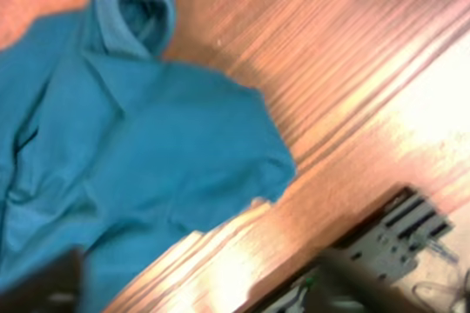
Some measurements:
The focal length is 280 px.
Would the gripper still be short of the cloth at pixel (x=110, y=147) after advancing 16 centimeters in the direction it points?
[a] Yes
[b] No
[a]
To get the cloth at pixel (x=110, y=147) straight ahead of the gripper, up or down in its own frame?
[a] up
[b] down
[b]
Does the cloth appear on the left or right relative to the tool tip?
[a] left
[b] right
[a]
